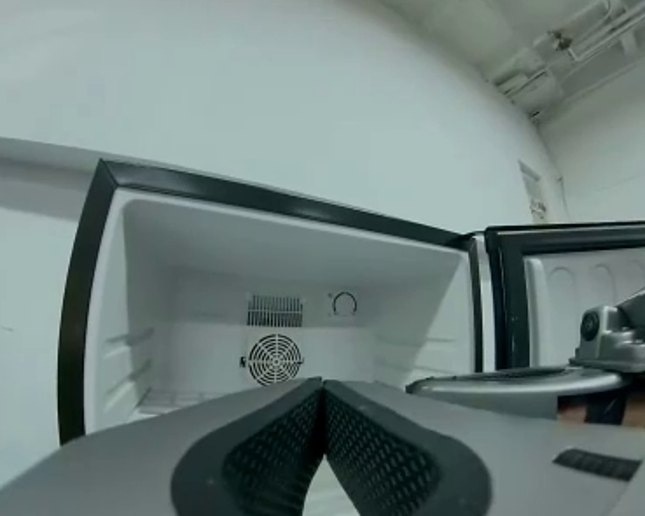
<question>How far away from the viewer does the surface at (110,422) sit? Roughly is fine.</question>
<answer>It's roughly 0.16m from the lens.</answer>
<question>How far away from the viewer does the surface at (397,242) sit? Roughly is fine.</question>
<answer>It's roughly 0.26m from the lens.</answer>
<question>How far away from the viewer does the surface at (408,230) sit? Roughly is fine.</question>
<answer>It's roughly 0.27m from the lens.</answer>
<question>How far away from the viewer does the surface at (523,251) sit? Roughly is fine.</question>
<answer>It's roughly 0.25m from the lens.</answer>
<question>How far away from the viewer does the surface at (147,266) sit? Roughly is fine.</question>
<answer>It's roughly 0.24m from the lens.</answer>
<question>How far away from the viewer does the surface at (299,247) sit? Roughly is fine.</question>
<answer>It's roughly 0.27m from the lens.</answer>
